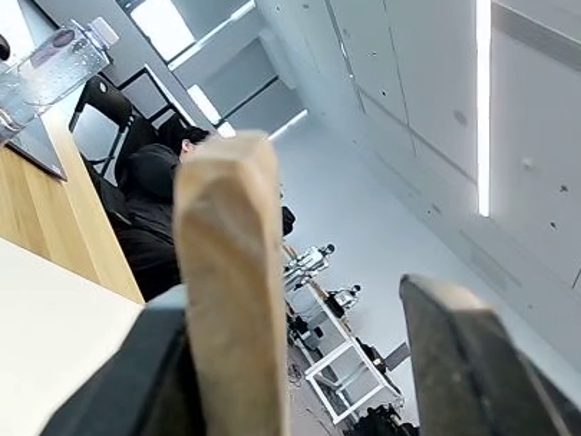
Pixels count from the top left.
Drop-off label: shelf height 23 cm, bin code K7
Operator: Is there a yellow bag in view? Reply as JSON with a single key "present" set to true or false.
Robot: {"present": false}
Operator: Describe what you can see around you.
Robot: The view is tilted, showing a bright room with pale walls and long strip lights. A person in dark clothing is near a wooden-topped table with a clear plastic bottle on it, and white and black equipment sits on a white-framed stand further back. A blurry block of wood is close to the camera, between dark gripper fingers.
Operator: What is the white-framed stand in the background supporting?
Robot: White and black mechanical equipment is on the stand.
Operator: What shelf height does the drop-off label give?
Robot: 23 cm
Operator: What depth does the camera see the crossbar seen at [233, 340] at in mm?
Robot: approx. 66 millimetres
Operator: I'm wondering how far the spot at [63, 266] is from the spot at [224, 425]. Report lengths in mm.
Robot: approx. 538 millimetres
